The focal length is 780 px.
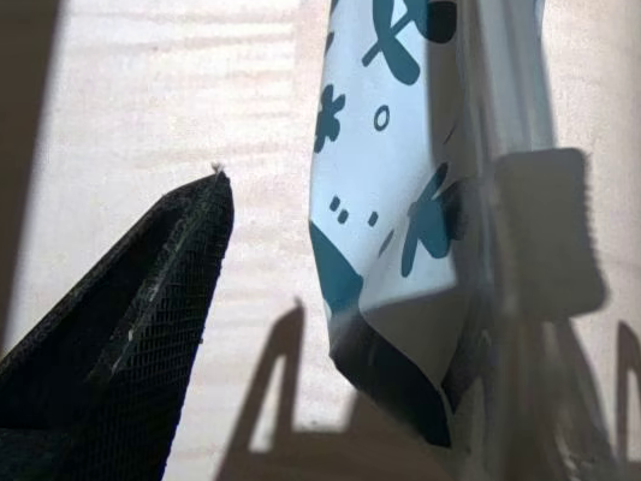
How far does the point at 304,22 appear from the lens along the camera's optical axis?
27.0 cm

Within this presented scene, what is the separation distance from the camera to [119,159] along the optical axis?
0.870 ft

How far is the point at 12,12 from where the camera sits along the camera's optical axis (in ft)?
0.92

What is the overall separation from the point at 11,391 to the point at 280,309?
0.17 m

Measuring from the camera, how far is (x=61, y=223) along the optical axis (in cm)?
26.2

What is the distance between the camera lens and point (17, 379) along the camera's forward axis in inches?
3.39

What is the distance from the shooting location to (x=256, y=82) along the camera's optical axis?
0.877 ft

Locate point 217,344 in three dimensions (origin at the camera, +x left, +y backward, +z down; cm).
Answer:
(3.0, -25.0, 3.2)

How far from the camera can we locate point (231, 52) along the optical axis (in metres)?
0.27

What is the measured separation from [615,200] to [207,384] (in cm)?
14.4

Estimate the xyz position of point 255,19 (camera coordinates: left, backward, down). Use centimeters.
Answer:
(2.0, -27.2, -7.5)

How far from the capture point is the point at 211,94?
26.7 cm

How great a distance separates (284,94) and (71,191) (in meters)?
0.07

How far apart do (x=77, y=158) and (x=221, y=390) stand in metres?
0.09

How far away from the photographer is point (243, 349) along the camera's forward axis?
0.816ft

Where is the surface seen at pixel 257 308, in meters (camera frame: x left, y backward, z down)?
(0.018, -0.251, 0.021)
